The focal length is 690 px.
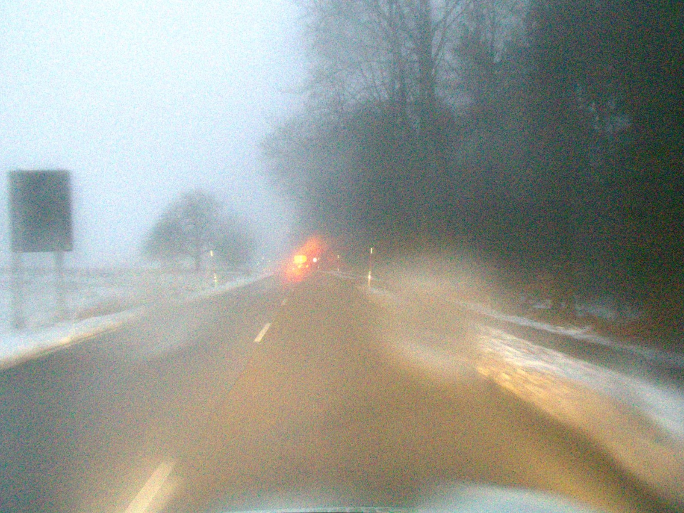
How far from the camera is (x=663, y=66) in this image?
36.1 ft

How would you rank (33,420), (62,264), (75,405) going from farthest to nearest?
(62,264)
(75,405)
(33,420)

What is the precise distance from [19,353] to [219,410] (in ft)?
17.5

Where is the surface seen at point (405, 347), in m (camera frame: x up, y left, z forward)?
(-1.59, -1.14, 12.61)

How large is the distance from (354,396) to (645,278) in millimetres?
8578

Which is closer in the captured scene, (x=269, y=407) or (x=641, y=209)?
(x=269, y=407)

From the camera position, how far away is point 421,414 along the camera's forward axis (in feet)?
23.3

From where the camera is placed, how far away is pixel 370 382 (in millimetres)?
9009

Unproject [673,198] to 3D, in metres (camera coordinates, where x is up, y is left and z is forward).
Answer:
(1.10, -6.63, 13.92)

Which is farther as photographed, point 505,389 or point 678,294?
point 678,294

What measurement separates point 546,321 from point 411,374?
1147cm

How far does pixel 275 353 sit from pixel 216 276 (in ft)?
94.9

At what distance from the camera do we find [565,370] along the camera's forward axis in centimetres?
970

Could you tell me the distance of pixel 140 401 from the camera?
7.71 m

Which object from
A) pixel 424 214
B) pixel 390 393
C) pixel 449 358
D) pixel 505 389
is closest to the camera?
pixel 390 393

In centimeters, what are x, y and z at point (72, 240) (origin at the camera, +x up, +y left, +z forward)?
(40, 687, 1745)

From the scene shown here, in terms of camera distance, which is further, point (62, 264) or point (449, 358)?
point (62, 264)

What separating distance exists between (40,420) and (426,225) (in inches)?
1489

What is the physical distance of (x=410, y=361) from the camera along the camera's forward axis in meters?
11.0

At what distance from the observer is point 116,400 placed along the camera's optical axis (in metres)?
7.80

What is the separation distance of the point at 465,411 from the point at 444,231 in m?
29.5

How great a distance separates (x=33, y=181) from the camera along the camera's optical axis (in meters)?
17.4

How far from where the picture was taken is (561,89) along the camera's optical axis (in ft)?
46.3
